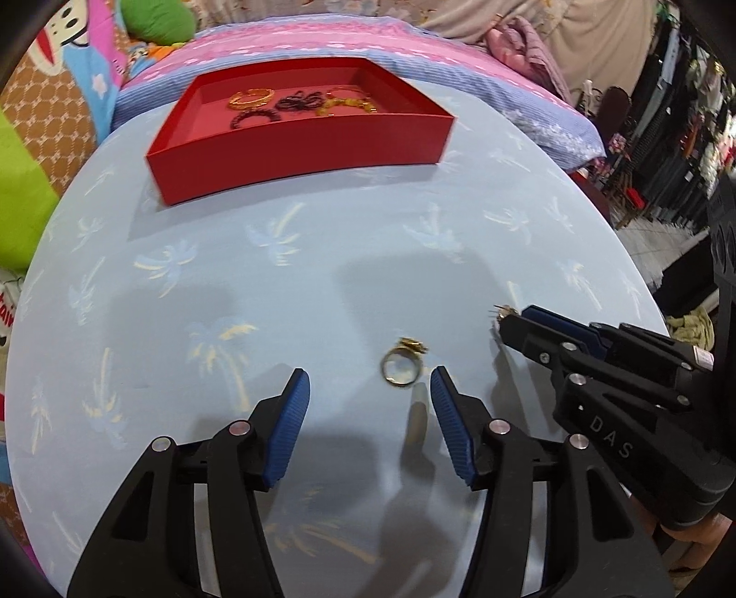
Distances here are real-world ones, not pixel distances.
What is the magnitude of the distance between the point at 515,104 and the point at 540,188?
0.410 m

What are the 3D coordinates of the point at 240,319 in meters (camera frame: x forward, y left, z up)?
(0.141, 0.068, -0.011)

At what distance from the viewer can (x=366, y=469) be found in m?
0.112

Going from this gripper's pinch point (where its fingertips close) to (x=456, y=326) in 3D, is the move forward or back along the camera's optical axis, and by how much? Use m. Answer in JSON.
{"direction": "forward", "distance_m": 0.025}

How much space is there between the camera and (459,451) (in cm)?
7.5

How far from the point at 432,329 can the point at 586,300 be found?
0.148 meters

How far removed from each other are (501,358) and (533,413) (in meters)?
0.040

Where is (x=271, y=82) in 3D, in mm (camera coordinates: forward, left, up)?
(289, 134, 299)

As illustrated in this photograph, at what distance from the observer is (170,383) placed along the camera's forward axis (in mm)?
116

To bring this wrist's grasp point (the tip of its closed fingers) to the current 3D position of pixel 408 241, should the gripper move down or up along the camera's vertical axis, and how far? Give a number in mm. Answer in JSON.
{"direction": "up", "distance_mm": 73}

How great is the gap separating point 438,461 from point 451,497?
2.1 cm

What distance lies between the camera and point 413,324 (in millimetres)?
153

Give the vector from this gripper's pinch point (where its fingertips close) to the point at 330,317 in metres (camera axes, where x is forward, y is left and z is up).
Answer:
(0.018, 0.019, 0.025)

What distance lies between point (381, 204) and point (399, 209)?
0.014m

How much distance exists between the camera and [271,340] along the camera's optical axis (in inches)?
5.42

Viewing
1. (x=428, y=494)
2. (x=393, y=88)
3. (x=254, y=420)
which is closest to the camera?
(x=254, y=420)

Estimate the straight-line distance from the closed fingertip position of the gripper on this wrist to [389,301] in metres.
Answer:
0.045

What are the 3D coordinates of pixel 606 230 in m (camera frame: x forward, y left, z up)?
(0.249, -0.295, 0.085)

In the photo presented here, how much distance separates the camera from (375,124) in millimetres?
180

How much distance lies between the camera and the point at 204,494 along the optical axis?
0.092 meters

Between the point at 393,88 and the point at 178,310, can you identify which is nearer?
the point at 178,310

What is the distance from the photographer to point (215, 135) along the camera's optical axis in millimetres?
142

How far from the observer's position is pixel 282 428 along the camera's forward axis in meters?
0.082

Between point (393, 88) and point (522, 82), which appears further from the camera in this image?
point (522, 82)

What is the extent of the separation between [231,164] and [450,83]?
1.669 ft

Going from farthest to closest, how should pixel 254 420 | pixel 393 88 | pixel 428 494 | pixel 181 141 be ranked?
pixel 393 88 → pixel 181 141 → pixel 428 494 → pixel 254 420

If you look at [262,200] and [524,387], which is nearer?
[524,387]
